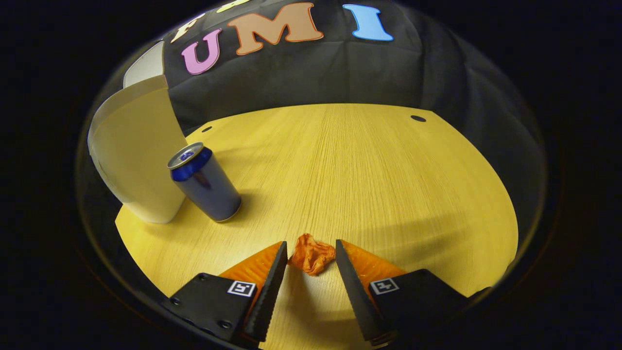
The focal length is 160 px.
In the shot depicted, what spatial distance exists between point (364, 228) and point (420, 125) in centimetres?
42.6

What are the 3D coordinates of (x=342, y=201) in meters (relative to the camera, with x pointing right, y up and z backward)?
(0.045, -0.016, -0.202)

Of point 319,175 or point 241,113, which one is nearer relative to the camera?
point 319,175

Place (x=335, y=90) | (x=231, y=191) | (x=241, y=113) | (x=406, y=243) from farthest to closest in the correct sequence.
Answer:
1. (x=241, y=113)
2. (x=335, y=90)
3. (x=231, y=191)
4. (x=406, y=243)

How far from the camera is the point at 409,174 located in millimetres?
220

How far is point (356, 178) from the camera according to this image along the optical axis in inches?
9.00

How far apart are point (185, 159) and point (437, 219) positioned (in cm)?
31.1

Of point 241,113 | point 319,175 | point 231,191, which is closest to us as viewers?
point 231,191

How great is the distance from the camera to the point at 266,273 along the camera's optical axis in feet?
0.310

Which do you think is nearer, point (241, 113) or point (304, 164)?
point (304, 164)

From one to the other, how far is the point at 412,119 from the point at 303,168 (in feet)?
1.389

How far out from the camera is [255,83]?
1.680 ft

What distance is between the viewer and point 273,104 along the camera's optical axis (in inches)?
23.76

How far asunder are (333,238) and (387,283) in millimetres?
100

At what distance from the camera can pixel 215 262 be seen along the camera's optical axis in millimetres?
153

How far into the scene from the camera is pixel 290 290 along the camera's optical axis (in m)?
0.129

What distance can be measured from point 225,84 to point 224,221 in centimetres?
72.5

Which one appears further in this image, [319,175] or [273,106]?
[273,106]

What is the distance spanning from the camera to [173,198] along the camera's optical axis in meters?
0.208

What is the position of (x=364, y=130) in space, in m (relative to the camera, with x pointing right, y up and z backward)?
(0.134, 0.162, -0.341)

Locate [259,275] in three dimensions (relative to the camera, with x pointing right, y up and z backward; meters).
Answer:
(-0.033, -0.066, -0.090)

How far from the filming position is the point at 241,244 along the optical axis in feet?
0.563

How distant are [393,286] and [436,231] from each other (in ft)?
0.460
